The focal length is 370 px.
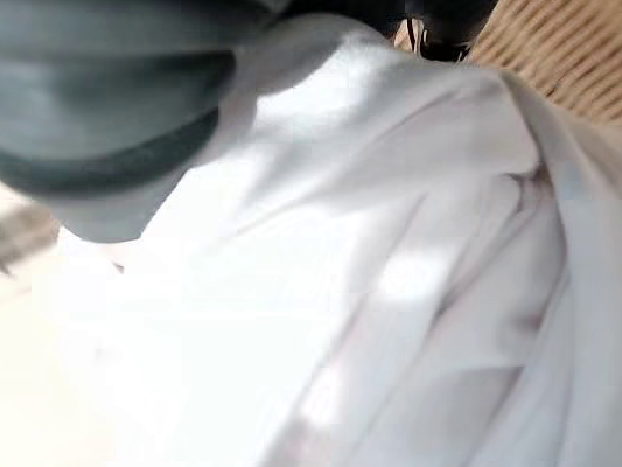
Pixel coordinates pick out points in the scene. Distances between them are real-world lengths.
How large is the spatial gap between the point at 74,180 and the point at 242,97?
0.116 ft

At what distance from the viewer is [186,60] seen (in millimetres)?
58

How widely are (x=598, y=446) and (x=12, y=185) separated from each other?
0.124 metres

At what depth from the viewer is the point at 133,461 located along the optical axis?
3.45 inches

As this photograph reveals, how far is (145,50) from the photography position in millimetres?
52

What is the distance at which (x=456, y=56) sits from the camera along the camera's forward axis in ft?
0.322

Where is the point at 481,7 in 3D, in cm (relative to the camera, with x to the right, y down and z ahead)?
(4.0, -5.2, 8.6)

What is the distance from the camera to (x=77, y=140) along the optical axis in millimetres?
63

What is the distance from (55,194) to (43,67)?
2.8 cm

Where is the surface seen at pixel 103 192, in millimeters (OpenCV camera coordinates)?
(-40, -8, 72)

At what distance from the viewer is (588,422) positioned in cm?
7.3

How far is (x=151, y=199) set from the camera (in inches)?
2.94

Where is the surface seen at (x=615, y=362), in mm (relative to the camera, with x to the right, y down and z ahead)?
(62, 26, 75)

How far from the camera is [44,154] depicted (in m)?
0.066

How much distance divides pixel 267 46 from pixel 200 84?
1.7cm

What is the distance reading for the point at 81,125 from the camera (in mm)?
60
